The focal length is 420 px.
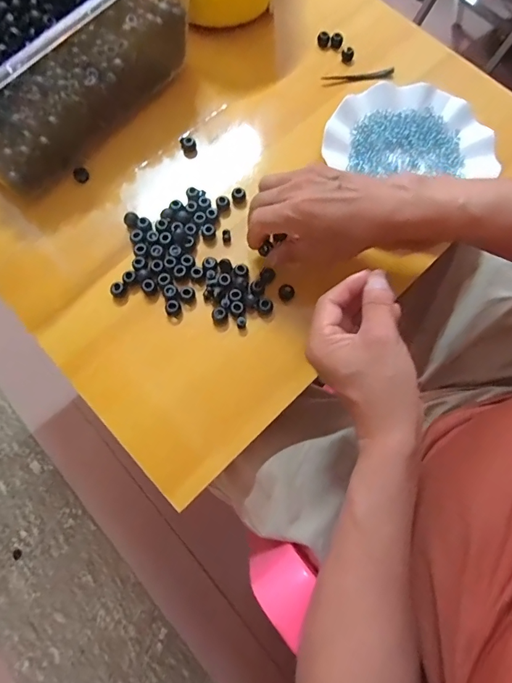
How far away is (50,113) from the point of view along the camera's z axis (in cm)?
39.2

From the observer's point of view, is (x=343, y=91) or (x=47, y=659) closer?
(x=343, y=91)

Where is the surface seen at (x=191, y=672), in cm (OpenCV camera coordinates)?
(-11.0, 56.7, 73.8)

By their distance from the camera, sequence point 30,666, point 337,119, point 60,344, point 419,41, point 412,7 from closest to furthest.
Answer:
point 60,344, point 337,119, point 419,41, point 30,666, point 412,7

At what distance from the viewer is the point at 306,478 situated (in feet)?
1.29

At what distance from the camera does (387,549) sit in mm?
291

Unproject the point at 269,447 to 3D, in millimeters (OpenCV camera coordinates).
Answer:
(14, 101, 406)

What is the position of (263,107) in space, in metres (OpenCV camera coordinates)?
(0.009, -0.292, 0.519)

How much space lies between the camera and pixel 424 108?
471 mm

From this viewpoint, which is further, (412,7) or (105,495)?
(412,7)

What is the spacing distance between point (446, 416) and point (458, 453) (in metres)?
0.09

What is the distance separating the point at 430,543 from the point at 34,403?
0.83m

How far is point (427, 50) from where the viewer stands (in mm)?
538

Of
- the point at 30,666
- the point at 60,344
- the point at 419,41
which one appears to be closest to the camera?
the point at 60,344

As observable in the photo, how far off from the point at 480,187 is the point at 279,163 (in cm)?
28.4

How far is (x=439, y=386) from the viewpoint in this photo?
0.49m

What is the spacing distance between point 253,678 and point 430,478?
629 mm

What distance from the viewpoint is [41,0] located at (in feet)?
1.47

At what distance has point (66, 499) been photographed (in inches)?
33.03

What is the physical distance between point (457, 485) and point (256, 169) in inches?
17.49

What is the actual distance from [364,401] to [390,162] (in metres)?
0.30

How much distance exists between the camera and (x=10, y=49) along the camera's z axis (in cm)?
44.0

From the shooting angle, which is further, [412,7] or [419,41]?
[412,7]
